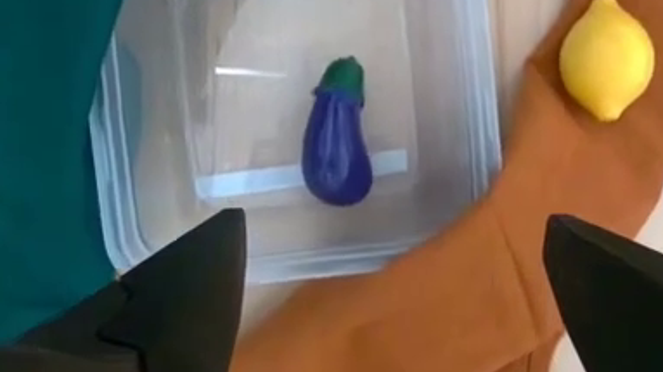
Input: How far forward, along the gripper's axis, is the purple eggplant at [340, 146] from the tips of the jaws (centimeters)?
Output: 15.9cm more.
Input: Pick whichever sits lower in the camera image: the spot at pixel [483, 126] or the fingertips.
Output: In the camera image, the fingertips appear lower than the spot at pixel [483, 126].
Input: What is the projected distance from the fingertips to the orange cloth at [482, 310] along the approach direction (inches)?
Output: Around 4.3in to go.
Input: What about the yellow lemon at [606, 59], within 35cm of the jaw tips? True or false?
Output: True.
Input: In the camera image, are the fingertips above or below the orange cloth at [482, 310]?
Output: In the camera image, the fingertips are above the orange cloth at [482, 310].
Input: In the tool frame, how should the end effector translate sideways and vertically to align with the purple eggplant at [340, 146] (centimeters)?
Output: It's 1.0cm left and 4.2cm down.
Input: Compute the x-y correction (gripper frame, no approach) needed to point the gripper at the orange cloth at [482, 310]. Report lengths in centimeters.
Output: Move the gripper 5.3cm right and 10.0cm down.
